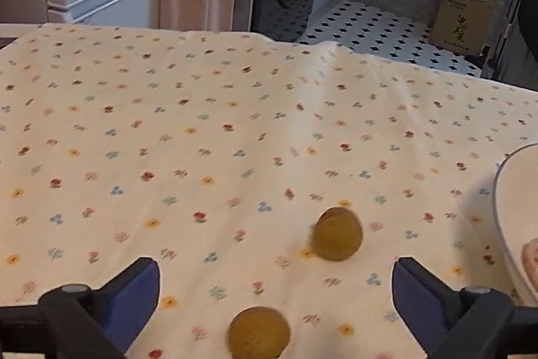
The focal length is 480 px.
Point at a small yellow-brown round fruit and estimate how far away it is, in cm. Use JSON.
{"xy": [337, 234], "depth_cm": 23.9}
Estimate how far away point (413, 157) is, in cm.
32.5
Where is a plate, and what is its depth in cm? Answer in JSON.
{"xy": [536, 177], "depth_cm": 28.7}
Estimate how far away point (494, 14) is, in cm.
213.5
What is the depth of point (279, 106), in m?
0.337
